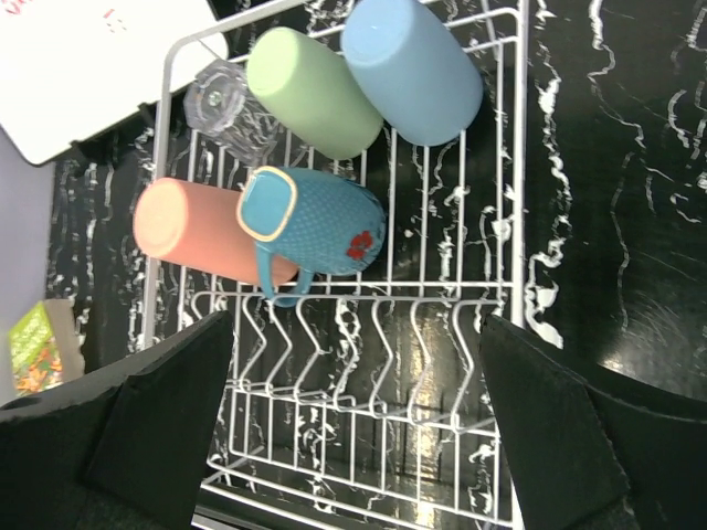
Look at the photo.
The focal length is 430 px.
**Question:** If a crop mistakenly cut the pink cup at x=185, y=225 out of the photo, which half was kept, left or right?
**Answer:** right

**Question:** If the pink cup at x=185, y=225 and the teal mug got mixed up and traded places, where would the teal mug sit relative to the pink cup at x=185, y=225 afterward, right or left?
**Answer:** left

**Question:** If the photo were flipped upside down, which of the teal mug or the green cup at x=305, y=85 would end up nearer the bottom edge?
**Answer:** the green cup

